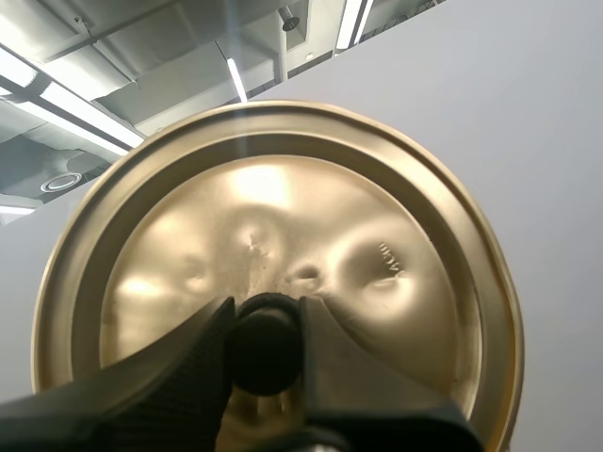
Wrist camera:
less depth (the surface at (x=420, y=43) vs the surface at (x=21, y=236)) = the surface at (x=21, y=236)
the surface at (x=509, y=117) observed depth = 333 mm
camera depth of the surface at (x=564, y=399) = 298 mm
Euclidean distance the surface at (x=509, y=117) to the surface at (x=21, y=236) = 427 mm
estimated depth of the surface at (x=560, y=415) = 296 mm
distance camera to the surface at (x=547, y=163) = 326 mm
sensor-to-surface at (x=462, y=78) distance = 340 mm
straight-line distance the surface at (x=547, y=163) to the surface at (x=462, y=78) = 109 mm
